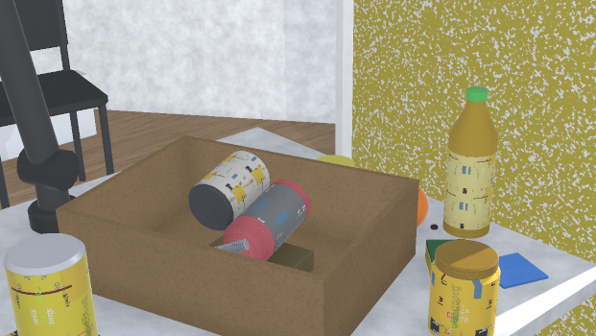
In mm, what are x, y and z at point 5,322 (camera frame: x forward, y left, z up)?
(1034, 383, -202)

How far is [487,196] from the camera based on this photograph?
3.944 feet

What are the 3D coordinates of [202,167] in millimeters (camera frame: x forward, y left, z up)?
(1302, 154, 1)

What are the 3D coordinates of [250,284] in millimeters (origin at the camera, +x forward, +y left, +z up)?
(946, 55, -138)

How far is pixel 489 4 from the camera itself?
1508mm

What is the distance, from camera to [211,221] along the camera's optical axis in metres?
1.107

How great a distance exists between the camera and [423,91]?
5.540ft

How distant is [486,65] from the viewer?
1552 mm

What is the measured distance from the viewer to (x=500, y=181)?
1.603 meters

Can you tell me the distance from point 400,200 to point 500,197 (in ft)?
1.961

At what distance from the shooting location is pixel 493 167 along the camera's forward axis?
3.911 ft

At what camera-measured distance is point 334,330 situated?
949 mm

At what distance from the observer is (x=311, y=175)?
3.957 feet

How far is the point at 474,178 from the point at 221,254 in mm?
426

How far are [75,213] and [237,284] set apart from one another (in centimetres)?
25.5
